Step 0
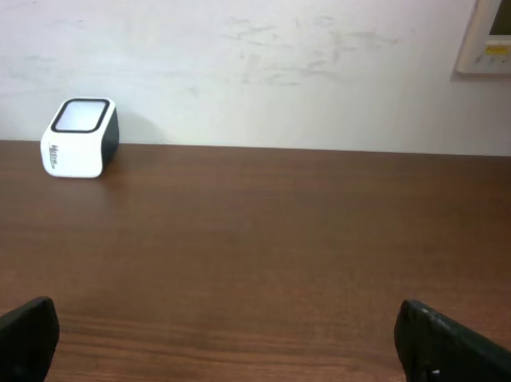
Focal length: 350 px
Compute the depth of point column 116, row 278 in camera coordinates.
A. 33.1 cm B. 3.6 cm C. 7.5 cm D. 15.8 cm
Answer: A. 33.1 cm
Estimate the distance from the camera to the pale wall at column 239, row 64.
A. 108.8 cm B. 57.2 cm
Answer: B. 57.2 cm
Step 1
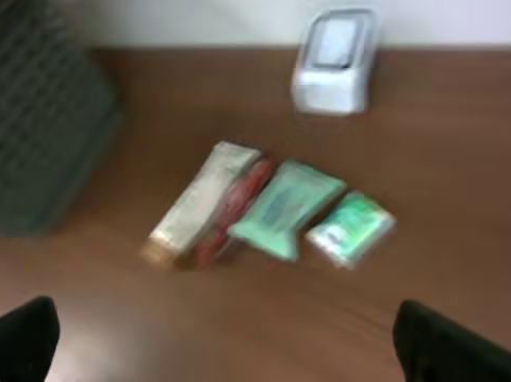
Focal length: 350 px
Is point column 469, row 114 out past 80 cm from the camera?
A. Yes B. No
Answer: B. No
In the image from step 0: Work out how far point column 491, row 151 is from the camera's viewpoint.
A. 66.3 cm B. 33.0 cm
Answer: A. 66.3 cm
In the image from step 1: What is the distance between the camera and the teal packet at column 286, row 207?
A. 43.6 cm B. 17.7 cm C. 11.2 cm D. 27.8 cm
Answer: A. 43.6 cm
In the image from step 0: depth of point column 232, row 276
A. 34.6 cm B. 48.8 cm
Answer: A. 34.6 cm
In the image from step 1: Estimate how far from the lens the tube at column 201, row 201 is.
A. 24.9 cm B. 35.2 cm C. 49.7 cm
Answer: C. 49.7 cm
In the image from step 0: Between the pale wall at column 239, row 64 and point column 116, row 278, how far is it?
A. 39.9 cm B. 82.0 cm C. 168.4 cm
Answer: A. 39.9 cm
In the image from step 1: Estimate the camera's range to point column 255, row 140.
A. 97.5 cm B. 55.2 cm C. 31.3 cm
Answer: B. 55.2 cm
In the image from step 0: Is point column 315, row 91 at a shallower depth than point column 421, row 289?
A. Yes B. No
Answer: B. No
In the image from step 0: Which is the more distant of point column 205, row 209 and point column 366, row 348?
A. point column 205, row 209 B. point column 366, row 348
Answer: A. point column 205, row 209
